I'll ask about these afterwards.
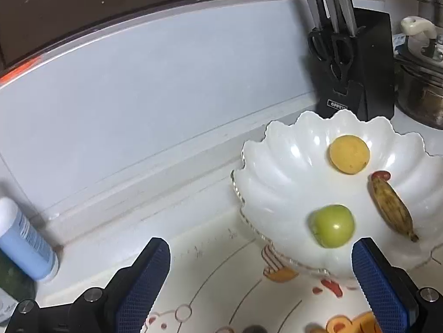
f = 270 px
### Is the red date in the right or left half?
Right

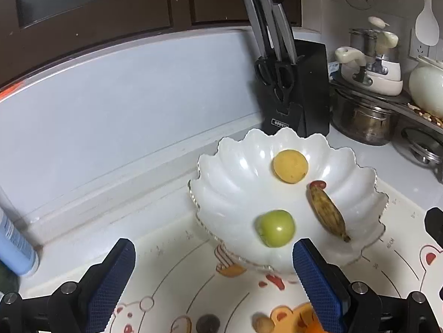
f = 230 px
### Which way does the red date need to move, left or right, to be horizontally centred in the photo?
Left

